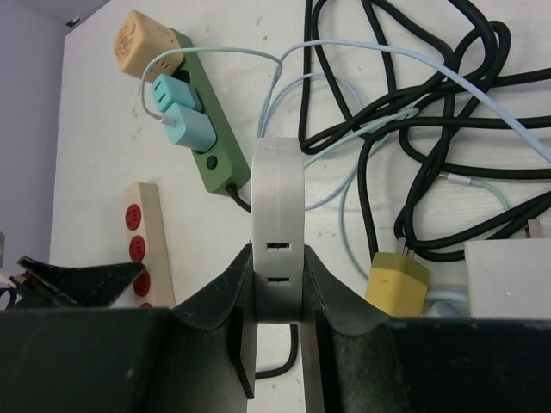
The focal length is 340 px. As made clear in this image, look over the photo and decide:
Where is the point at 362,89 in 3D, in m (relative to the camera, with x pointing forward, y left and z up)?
(0.303, -0.071, 0.110)

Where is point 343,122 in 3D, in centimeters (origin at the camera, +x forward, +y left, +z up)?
(29.0, -5.3, 7.6)

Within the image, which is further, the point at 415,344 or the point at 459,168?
the point at 459,168

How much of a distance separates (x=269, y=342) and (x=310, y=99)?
0.249 metres

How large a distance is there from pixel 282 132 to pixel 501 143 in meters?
0.196

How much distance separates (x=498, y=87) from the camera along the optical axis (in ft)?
0.786

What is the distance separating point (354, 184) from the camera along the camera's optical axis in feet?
0.987

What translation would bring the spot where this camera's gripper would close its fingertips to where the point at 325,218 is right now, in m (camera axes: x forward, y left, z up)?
(0.167, -0.041, 0.012)

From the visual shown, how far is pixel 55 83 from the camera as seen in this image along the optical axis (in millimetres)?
738

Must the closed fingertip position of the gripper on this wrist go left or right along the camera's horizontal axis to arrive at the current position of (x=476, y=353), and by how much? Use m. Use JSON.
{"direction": "right", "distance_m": 0.020}

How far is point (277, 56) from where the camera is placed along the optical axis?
1.196ft

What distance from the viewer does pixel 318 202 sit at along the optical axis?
319 mm

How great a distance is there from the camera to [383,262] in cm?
23.8

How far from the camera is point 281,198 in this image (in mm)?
113

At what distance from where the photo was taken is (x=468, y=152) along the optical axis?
248mm

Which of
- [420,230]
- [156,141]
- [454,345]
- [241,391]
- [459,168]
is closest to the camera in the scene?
[454,345]

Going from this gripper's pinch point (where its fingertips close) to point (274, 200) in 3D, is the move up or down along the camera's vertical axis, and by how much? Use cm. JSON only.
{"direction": "up", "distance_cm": 2.2}

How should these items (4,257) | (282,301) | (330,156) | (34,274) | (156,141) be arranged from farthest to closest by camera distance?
(4,257)
(156,141)
(34,274)
(330,156)
(282,301)

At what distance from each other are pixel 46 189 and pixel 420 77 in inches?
30.15

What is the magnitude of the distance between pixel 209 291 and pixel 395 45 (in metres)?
0.281

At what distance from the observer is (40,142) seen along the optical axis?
713 mm

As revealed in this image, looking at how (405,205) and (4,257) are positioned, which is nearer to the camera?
(405,205)

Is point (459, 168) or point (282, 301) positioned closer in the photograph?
point (282, 301)

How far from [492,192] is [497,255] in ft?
0.179

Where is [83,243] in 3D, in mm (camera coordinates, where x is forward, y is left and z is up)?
(603, 357, -56)

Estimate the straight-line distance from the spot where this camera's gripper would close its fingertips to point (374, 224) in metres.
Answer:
0.145

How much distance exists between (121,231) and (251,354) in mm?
475
